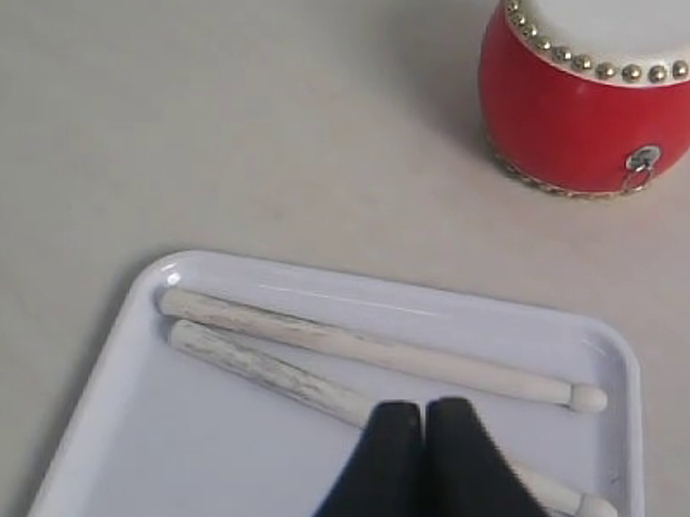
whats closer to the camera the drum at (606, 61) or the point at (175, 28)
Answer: The drum at (606, 61), it seems.
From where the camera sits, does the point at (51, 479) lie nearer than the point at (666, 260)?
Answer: yes
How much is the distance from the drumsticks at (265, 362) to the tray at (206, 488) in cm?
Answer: I get 6.8 centimeters.
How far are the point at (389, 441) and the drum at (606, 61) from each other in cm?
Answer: It's about 36.7 centimeters.
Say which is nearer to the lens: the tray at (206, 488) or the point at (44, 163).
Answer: The tray at (206, 488) is closer to the camera.
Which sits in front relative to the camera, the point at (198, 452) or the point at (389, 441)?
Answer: Going with the point at (389, 441).
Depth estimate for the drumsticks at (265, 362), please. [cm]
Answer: The depth is 43.3 centimeters.
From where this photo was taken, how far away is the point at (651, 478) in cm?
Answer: Its depth is about 39.8 centimeters.
